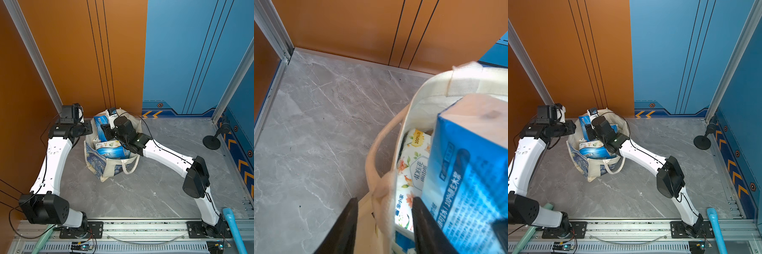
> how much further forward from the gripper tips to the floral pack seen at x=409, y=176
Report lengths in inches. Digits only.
2.9
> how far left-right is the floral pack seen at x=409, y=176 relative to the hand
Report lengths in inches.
right 1.2
